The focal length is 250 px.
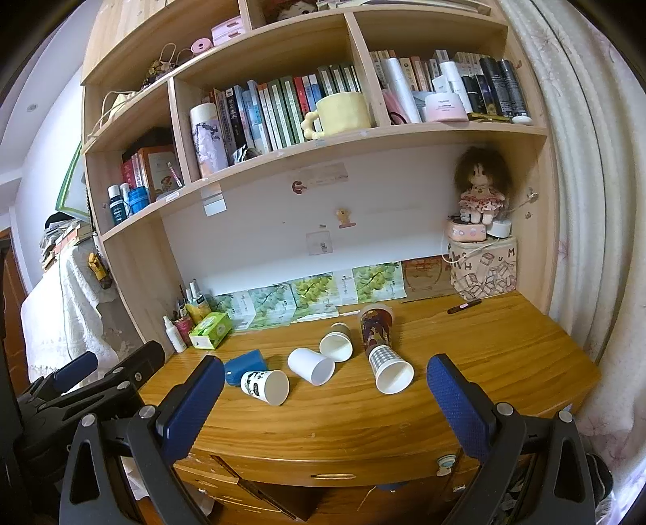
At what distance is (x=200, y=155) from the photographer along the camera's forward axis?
0.408 meters

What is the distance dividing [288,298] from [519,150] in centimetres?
82.5

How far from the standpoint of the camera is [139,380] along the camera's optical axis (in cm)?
10.2

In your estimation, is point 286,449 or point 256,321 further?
point 256,321

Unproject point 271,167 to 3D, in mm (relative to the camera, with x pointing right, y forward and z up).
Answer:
(-122, 499, 259)

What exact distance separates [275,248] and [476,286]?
60.5 centimetres

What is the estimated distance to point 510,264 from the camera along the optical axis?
555 mm

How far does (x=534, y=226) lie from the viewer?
44.8 centimetres

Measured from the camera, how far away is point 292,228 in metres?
0.733

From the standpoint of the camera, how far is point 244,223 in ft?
2.423

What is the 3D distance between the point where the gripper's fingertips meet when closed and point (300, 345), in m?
0.521

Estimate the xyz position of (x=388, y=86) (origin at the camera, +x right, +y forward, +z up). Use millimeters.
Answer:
(118, 357, 384)

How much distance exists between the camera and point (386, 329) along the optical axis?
0.517m

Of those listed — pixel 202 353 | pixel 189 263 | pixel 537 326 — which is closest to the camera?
pixel 537 326

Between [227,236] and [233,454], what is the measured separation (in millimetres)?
640

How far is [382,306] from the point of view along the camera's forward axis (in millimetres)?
567

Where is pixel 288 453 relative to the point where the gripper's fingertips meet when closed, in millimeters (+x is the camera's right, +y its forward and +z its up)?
(-66, 213, -242)

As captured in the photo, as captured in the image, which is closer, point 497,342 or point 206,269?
point 497,342

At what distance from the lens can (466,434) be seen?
68 mm

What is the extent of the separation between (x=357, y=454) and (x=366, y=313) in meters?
0.316

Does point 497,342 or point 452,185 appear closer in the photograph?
point 497,342

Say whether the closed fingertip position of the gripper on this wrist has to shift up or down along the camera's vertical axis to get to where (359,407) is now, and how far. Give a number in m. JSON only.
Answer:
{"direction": "down", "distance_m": 0.184}

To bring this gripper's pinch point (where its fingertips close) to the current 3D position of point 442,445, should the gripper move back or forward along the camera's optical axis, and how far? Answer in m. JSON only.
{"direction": "forward", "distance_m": 0.161}

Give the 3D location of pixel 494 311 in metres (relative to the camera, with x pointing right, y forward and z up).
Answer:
(0.435, 0.541, -0.070)

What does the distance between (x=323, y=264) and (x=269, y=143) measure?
39.6 cm

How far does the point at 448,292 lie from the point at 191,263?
34.34 inches

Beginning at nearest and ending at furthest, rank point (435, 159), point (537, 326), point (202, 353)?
1. point (537, 326)
2. point (435, 159)
3. point (202, 353)
